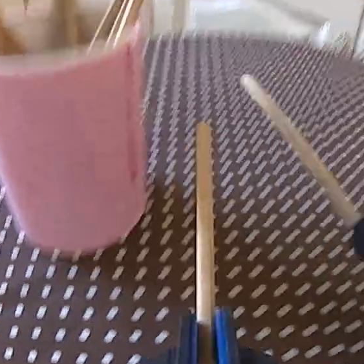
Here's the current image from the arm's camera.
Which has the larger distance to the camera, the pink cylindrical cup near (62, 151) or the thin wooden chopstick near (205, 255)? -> the pink cylindrical cup
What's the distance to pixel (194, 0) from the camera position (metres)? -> 0.686 metres
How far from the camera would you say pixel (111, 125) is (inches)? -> 6.3 inches
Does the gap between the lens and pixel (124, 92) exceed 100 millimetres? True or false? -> true
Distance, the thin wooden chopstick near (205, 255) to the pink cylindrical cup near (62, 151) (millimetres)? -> 71 millimetres
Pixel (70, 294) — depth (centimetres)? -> 18.2 centimetres
